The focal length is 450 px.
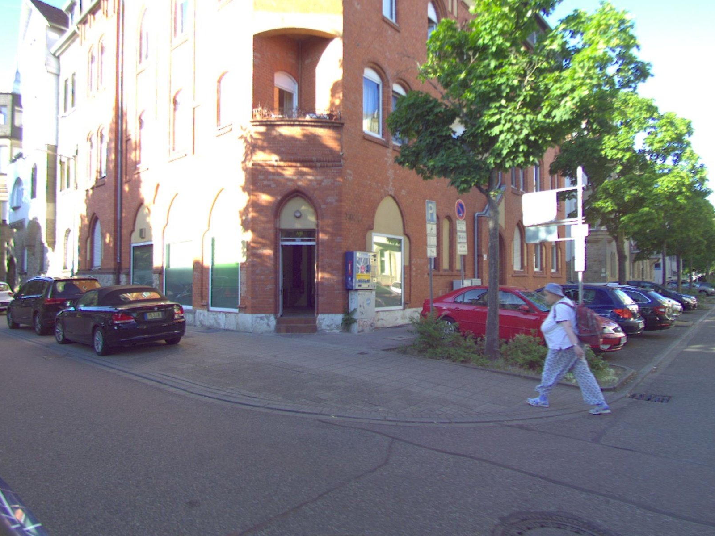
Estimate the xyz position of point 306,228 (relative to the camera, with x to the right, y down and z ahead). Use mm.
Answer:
(-1426, -1054, 12384)

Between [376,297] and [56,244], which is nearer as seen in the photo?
[376,297]

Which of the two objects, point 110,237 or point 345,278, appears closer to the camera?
point 345,278

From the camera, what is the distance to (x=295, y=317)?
1279 centimetres

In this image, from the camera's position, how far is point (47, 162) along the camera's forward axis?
23.1 m

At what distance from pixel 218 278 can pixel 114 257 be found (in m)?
7.06

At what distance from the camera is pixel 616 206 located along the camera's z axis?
16.6 meters

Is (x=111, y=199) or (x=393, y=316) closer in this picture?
(x=393, y=316)

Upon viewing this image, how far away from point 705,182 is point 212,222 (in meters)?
18.0

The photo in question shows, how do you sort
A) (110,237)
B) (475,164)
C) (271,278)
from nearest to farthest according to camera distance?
(475,164), (271,278), (110,237)

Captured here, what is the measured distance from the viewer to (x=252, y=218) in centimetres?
1201

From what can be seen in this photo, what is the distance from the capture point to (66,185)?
22252mm

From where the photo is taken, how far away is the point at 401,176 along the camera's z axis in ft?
47.2

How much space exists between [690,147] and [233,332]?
17.7m

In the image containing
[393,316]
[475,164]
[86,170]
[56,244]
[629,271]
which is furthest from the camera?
[629,271]

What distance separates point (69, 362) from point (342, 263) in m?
6.62

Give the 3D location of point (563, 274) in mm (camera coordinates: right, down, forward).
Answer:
(12075, 369, 26348)

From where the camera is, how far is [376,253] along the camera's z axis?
13.6 meters

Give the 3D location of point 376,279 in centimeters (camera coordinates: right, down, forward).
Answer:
(53, 32, 1271)

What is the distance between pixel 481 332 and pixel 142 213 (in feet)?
42.8

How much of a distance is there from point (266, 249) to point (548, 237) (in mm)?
17826

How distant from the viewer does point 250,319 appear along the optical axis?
11942mm

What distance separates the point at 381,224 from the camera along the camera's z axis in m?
13.7
